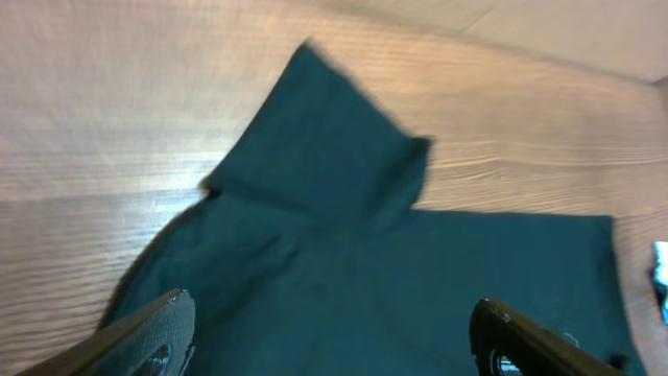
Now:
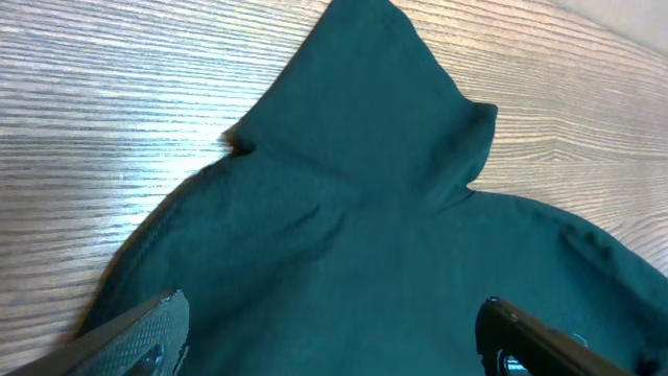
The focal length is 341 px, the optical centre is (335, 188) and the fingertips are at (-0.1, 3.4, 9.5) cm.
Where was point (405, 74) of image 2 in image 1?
[350, 121]
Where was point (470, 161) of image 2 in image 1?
[413, 186]
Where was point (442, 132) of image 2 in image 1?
[386, 164]
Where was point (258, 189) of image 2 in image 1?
[229, 223]
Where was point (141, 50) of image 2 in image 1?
[136, 125]
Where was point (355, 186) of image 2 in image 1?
[310, 216]
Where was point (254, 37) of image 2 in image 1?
[222, 106]
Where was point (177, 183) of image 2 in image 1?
[165, 223]
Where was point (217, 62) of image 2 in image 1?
[194, 127]
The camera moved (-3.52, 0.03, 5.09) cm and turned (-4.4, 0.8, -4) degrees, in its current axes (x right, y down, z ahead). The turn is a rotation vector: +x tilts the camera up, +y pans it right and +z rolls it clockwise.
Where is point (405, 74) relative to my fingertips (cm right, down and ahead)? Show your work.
Same point in image 1: (350, 121)
Lens distortion: small
Without the rotation = (350, 121) rotated by (4.4, -0.8, 4) degrees = (351, 94)
Disparity in x = 351 − 405 = -54 px
Pixels from centre = 351 − 335 = 16 px
Depth = (focal length × move right − pixels from centre × move ahead) / disparity = (341 × (-3.52) − 16 × 5.09) / (-54) = (-1200.32 − 81.44) / (-54) = -1281.76 / (-54) = 23.7 cm
Right of the camera = (x − centre x) × depth / focal length = (405 − 335) × 23.7 / 341 = 4.9 cm
Down from the camera = (y − centre y) × depth / focal length = (74 − 188) × 23.7 / 341 = -7.9 cm
From the fingertips = (right, down, depth) − fingertips = (4.9, -7.9, 23.7) − (-0.1, 3.4, 9.5) = (5.0, -11.3, 14.2) cm
Between the fingers? no
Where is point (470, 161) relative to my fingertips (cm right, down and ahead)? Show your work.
Same point in image 1: (413, 186)
Lens distortion: small
Without the rotation = (413, 186) rotated by (4.4, -0.8, 4) degrees = (409, 165)
Disparity in x = 409 − 470 = -61 px
Pixels from centre = 409 − 335 = 74 px
Depth = (focal length × move right − pixels from centre × move ahead) / disparity = (341 × (-3.52) − 74 × 5.09) / (-61) = (-1200.32 − 376.66) / (-61) = -1576.98 / (-61) = 25.9 cm
Right of the camera = (x − centre x) × depth / focal length = (470 − 335) × 25.9 / 341 = 10.3 cm
Down from the camera = (y − centre y) × depth / focal length = (161 − 188) × 25.9 / 341 = -2.1 cm
From the fingertips = (right, down, depth) − fingertips = (10.3, -2.1, 25.9) − (-0.1, 3.4, 9.5) = (10.4, -5.5, 16.4) cm
Between the fingers? no
